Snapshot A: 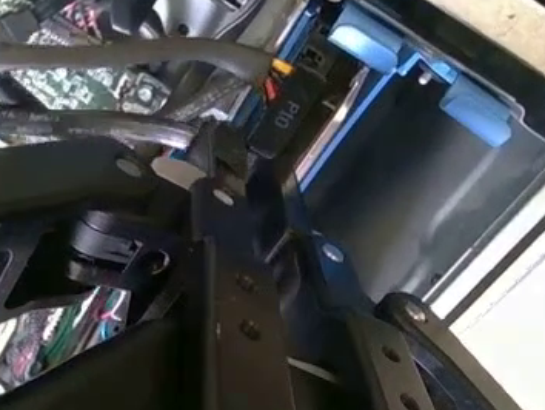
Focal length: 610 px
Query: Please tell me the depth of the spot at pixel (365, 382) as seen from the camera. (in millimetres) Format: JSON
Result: {"answer_mm": 85}
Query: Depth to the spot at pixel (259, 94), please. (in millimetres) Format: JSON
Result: {"answer_mm": 151}
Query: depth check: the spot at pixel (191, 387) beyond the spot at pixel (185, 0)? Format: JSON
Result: {"answer": false}
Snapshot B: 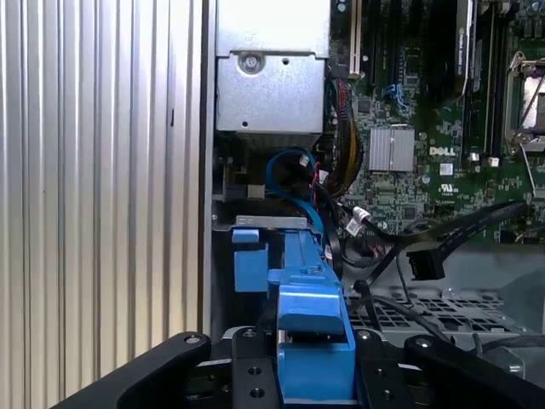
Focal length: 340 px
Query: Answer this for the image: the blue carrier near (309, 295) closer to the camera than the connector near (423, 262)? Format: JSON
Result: {"answer": true}
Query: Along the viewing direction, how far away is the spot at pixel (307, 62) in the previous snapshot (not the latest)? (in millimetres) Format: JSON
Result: {"answer_mm": 145}
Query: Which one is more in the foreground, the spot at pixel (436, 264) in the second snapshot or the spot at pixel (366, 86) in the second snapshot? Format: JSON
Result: {"answer": "spot at pixel (436, 264) in the second snapshot"}
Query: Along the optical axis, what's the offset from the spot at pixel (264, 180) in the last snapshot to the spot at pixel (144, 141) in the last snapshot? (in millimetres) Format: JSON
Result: {"answer_mm": 91}
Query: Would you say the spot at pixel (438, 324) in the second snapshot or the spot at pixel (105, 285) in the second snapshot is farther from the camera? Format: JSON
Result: {"answer": "spot at pixel (105, 285) in the second snapshot"}
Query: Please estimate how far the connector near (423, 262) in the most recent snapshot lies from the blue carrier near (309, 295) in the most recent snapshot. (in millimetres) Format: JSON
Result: {"answer_mm": 72}
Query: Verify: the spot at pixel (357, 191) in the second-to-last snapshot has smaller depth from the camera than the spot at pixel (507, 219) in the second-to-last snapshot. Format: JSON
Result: {"answer": false}
